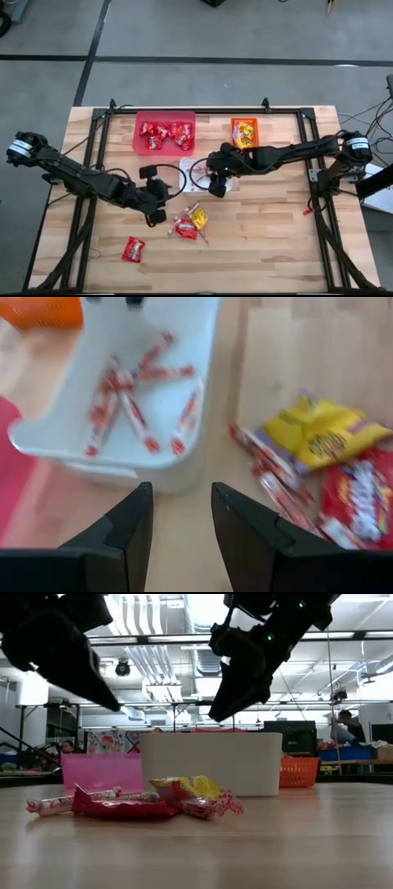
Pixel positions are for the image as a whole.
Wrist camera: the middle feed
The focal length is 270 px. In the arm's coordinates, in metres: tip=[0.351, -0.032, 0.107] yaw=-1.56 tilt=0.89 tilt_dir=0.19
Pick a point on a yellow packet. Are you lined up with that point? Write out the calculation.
Yellow packet: pixel (321, 437)
Where the gripper would land if it went straight down: (203, 542)
Offset right in the picture ≈ 0.094 m
Offset up in the picture ≈ 0.065 m
Picture right, in the arm's axes = (cos(yaw), sin(yaw)) = (cos(-1.56), sin(-1.56)) = (0.011, -1.000)
Picture up, in the arm's axes = (-sin(yaw), cos(yaw)) = (1.000, 0.011)
Move = offset right · picture right + offset up · picture up = 0.094 · (0.011, -1.000) + 0.065 · (1.000, 0.011) = (0.066, -0.093) m
Target = tip + move = (0.351, -0.032) + (0.066, -0.093) = (0.417, -0.125) m
Length of the move = √(0.066² + (-0.093)²) = 0.114 m
Lined up (within 0.02 m)? 0.114 ≥ 0.02, so no
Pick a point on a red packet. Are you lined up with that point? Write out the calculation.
Red packet: pixel (364, 500)
Where the gripper would land if it went straight down: (203, 542)
Offset right in the picture ≈ 0.113 m
Offset up in the picture ≈ 0.021 m
Picture right, in the arm's axes = (cos(yaw), sin(yaw)) = (cos(-1.56), sin(-1.56)) = (0.011, -1.000)
Picture up, in the arm's axes = (-sin(yaw), cos(yaw)) = (1.000, 0.011)
Move = offset right · picture right + offset up · picture up = 0.113 · (0.011, -1.000) + 0.021 · (1.000, 0.011) = (0.022, -0.113) m
Target = tip + move = (0.351, -0.032) + (0.022, -0.113) = (0.373, -0.145) m
Length of the move = √(0.022² + (-0.113)²) = 0.115 m
Lined up (within 0.02 m)? 0.115 ≥ 0.02, so no
